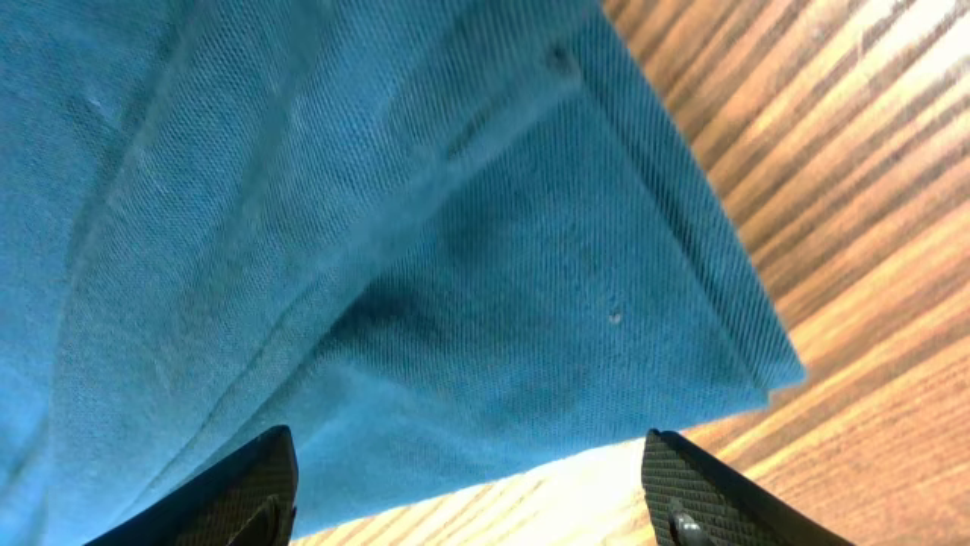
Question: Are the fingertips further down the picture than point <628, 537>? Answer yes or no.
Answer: no

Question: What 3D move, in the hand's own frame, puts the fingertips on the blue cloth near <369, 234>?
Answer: left by 0.028 meters, up by 0.028 meters and forward by 0.044 meters

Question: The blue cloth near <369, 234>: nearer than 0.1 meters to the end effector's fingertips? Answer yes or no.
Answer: yes

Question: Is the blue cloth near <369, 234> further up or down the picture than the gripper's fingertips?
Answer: up

